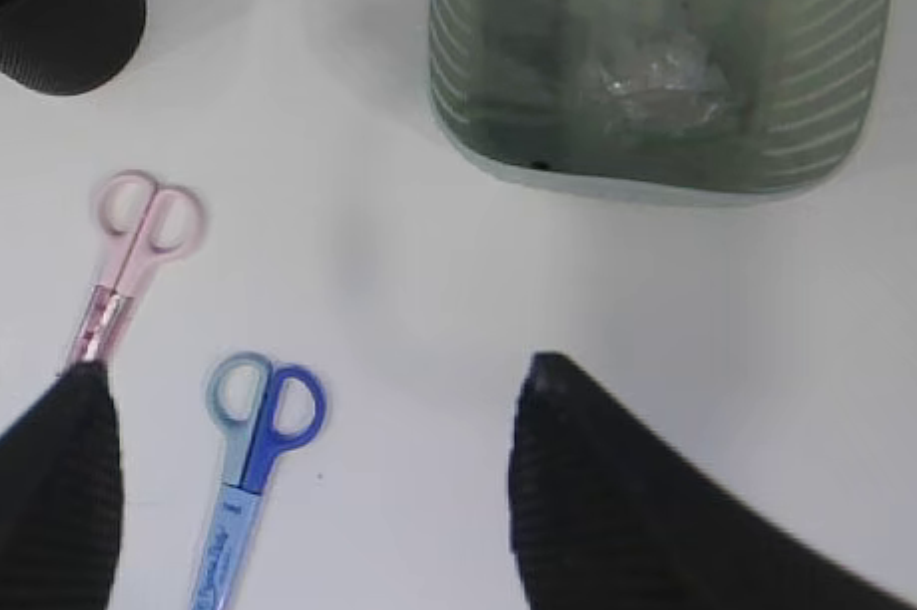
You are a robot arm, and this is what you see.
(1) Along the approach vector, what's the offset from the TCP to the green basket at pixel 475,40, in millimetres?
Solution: The green basket at pixel 475,40 is 325 mm ahead.
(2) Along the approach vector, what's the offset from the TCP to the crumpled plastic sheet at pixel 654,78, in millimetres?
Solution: The crumpled plastic sheet at pixel 654,78 is 262 mm ahead.
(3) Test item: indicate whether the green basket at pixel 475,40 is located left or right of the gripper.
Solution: Right for the green basket at pixel 475,40.
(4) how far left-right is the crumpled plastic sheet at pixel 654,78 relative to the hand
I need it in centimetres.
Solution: Something like 14.0 cm to the right.
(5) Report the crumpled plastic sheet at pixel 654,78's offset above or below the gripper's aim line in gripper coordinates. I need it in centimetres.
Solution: The up/down offset of the crumpled plastic sheet at pixel 654,78 from the tool axis, in the end effector's frame, is 5.0 cm down.
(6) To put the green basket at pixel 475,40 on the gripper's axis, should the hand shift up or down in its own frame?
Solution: For pointing at the green basket at pixel 475,40, the required vertical shift in the gripper frame is down.
